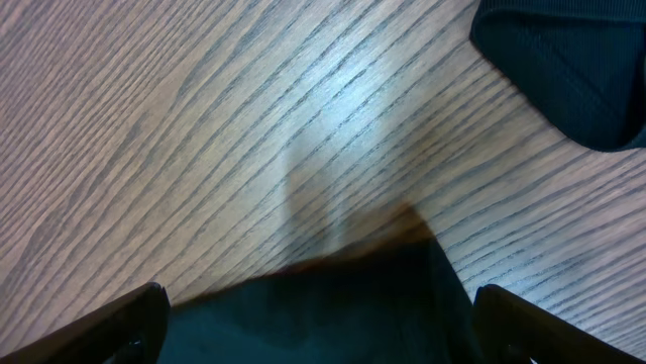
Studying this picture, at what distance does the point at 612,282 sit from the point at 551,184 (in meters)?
0.05

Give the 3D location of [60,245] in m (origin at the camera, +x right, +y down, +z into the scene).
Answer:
(-0.171, 0.042, 0.213)

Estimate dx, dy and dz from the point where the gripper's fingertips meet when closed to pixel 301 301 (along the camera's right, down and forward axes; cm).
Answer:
(-1.0, 3.1, 8.3)

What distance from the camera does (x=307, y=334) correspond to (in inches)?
7.05

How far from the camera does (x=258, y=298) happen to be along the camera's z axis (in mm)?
185

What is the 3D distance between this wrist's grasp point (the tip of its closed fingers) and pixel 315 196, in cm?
8.0

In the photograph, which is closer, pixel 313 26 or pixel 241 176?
pixel 313 26

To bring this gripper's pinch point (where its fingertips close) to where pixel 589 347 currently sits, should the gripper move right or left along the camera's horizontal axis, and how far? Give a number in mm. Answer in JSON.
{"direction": "right", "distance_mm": 49}

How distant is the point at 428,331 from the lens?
16.5cm

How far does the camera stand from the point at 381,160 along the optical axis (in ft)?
0.52

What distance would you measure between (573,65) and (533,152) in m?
0.04

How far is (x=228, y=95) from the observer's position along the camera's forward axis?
0.17 m

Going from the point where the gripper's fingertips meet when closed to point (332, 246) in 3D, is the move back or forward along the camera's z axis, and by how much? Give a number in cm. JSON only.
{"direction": "forward", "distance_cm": 7.9}

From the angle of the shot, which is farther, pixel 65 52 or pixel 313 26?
pixel 65 52

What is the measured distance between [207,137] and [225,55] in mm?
43

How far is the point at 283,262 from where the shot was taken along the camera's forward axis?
181mm

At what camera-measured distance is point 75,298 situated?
0.719ft

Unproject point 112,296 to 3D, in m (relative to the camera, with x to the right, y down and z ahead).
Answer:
(-0.136, 0.076, 0.212)

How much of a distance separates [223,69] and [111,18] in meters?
0.07

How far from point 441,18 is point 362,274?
0.417 ft

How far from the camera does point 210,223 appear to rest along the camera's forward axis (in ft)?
0.61

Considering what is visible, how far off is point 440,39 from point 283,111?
0.262 feet

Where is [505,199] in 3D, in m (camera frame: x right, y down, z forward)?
(0.086, 0.009, 0.151)

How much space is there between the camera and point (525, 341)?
0.239ft

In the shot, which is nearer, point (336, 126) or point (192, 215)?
point (336, 126)
